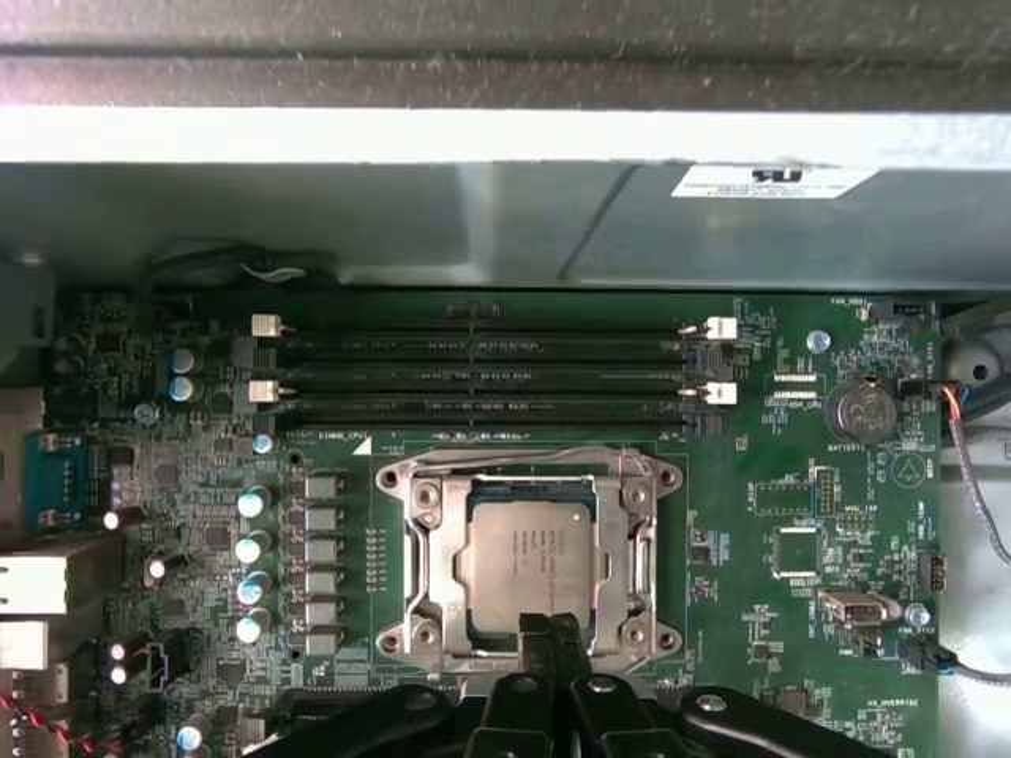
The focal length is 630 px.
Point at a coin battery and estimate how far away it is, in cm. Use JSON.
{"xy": [863, 414], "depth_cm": 20.9}
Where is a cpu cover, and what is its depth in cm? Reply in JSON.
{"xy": [642, 545], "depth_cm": 20.5}
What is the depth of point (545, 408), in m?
0.209
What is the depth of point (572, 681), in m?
0.113
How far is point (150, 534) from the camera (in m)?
0.209
